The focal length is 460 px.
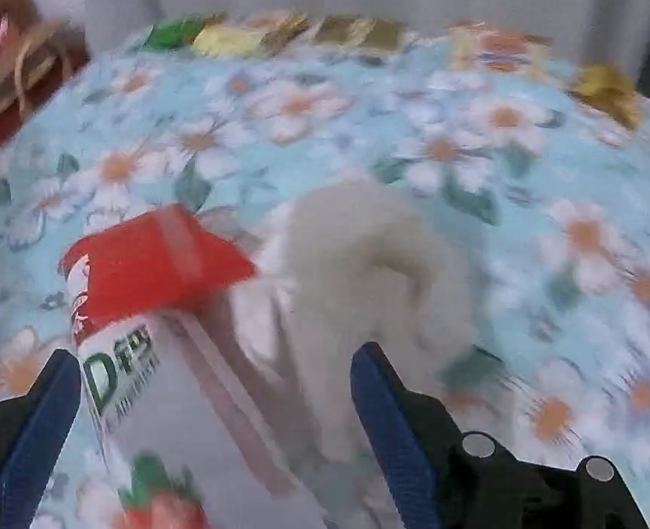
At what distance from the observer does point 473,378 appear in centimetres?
20.6

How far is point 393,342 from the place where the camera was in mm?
200

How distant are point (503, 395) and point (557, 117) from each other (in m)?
0.199

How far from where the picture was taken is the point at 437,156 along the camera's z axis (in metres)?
0.276

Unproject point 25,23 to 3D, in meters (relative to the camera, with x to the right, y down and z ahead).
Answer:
(-0.708, -0.602, 0.849)

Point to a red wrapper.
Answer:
[158,262]

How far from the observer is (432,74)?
32.2 cm

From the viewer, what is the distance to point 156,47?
38.7 cm

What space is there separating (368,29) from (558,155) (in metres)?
0.187

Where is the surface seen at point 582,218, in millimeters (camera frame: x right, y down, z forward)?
(160, -25, 250)

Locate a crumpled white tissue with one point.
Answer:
(368, 254)

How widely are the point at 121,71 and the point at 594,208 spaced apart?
40.0 centimetres

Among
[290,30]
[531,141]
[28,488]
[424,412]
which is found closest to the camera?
[28,488]

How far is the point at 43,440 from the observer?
0.077 m

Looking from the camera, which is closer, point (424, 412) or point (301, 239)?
point (424, 412)

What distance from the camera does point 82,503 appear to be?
0.172m

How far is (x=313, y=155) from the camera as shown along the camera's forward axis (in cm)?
28.6

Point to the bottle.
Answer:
[203,457]

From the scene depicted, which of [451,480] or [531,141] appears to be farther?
[531,141]

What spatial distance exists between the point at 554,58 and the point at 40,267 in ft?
1.400
